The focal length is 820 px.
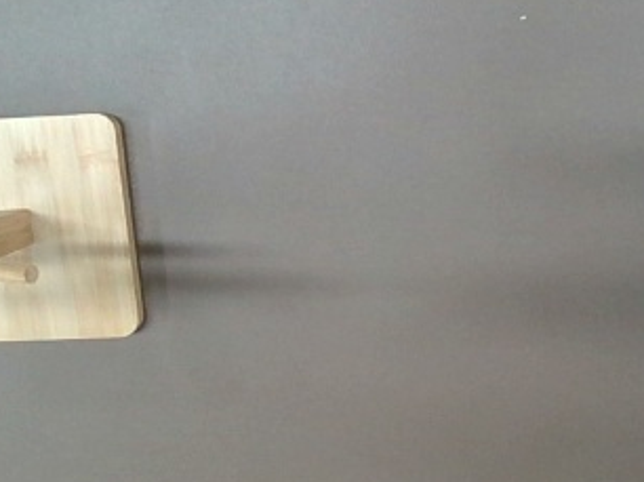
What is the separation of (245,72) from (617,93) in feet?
0.842

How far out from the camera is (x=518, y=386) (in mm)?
592

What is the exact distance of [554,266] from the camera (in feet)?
1.872

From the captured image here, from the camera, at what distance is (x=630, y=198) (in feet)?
1.816

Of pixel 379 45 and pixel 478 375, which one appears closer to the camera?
pixel 379 45

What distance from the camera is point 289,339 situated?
23.94 inches

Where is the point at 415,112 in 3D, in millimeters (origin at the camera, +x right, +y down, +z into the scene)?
(66, -89, 563)

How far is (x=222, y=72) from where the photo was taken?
1.888ft

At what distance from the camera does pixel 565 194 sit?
55.9 cm

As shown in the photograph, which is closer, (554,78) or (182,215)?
(554,78)

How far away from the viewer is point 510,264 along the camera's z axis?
575mm

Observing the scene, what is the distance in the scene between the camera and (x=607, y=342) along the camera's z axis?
0.576 metres

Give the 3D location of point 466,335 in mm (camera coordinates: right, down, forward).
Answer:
(106, 69, 589)

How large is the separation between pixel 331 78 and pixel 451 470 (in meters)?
0.304

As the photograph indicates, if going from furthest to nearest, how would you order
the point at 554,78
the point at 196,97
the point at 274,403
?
the point at 274,403 > the point at 196,97 > the point at 554,78

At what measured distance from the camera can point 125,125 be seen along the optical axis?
59.3 centimetres

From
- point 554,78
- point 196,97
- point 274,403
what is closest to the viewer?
point 554,78

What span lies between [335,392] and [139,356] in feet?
0.486

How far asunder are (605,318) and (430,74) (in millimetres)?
215

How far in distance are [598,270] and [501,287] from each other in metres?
0.070

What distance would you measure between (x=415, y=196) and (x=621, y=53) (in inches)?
6.76

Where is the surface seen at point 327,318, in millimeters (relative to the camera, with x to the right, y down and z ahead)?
(5, 57, 601)
